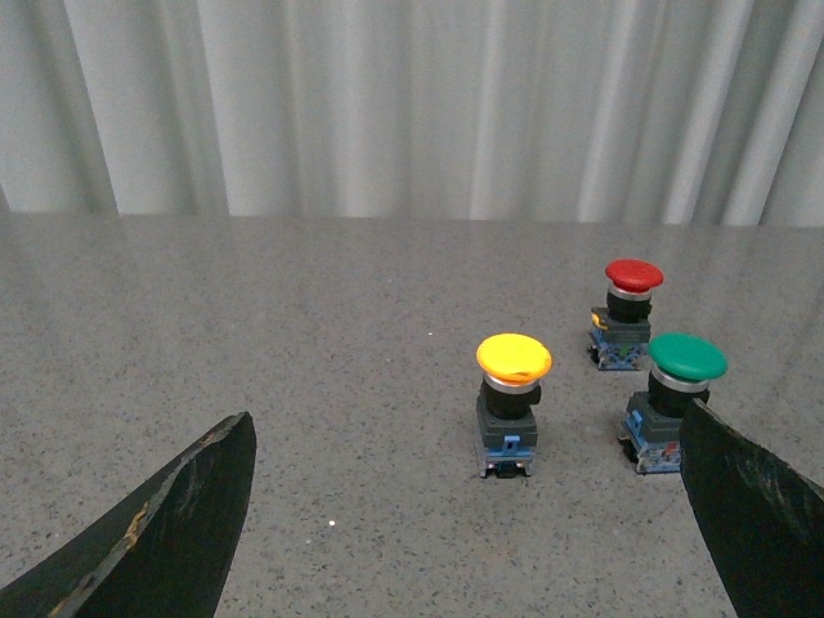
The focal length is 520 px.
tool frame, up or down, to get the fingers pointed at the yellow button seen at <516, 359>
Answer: Move the gripper down.
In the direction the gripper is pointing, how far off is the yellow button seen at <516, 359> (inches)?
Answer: About 5.6 inches along the axis.
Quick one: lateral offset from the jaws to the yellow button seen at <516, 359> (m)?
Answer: Something like 0.046 metres to the right.
